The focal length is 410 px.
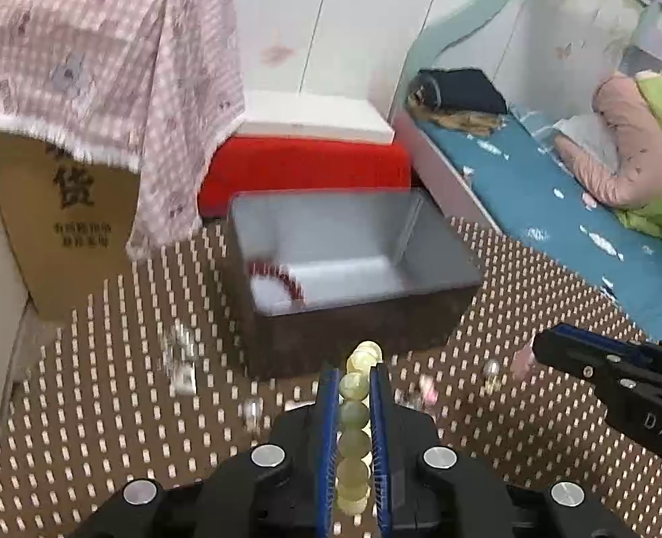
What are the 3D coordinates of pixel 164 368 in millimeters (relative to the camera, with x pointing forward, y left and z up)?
(234, 102, -60)

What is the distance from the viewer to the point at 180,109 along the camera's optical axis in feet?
2.25

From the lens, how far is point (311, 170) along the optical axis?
131.9cm

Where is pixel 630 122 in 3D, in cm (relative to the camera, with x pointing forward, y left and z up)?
(114.9, -107.5, 53.9)

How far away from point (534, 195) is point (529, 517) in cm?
129.0

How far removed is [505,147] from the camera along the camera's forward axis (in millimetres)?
1399

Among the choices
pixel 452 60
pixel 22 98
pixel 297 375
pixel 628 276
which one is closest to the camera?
pixel 297 375

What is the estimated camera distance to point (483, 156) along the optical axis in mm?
1286

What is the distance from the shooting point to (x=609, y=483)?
216mm

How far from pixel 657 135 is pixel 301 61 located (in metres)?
1.33

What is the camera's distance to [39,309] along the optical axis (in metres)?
0.97

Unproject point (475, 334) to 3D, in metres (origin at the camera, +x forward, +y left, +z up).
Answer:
(0.303, -0.111, -0.051)

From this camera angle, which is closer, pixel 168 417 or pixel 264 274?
pixel 168 417

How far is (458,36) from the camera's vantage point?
139.1cm

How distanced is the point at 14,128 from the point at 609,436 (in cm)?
95.9

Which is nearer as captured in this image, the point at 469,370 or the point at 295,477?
the point at 295,477

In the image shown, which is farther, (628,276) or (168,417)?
(628,276)

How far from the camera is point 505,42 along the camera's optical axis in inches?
56.99

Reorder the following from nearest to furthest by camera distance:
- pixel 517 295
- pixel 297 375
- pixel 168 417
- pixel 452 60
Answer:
pixel 168 417 < pixel 297 375 < pixel 517 295 < pixel 452 60

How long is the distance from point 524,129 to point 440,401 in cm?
172.8

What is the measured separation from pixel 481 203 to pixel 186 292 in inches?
38.54

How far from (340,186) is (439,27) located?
0.75 m

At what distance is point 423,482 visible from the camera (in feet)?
0.23
